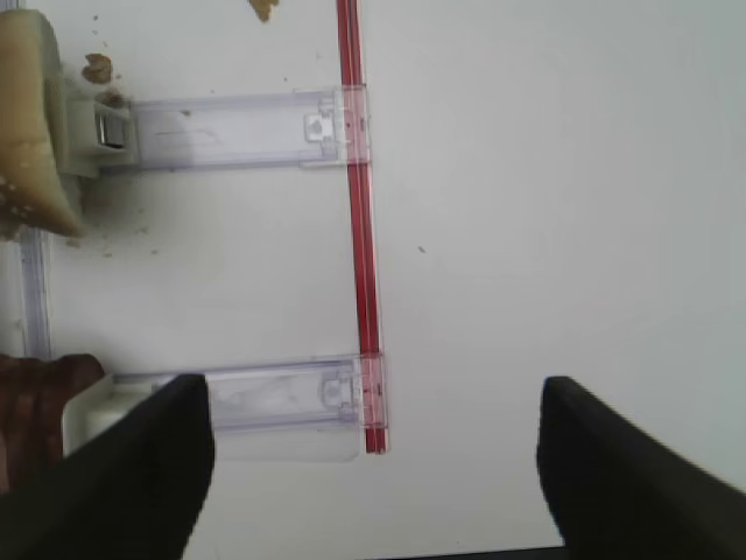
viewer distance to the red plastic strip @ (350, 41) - 0.283 m.
